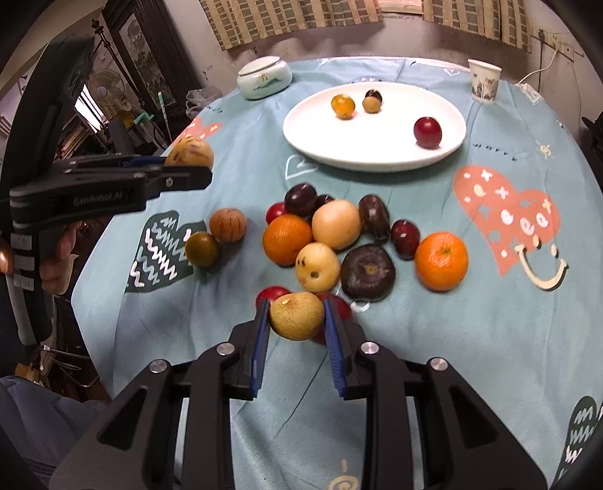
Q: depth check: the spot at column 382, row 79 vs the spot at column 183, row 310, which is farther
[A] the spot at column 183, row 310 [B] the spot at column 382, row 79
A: [B]
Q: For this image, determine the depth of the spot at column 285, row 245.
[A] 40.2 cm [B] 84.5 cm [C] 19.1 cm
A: [C]
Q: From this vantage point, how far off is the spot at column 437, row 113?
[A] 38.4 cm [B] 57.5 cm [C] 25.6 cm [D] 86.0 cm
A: [C]
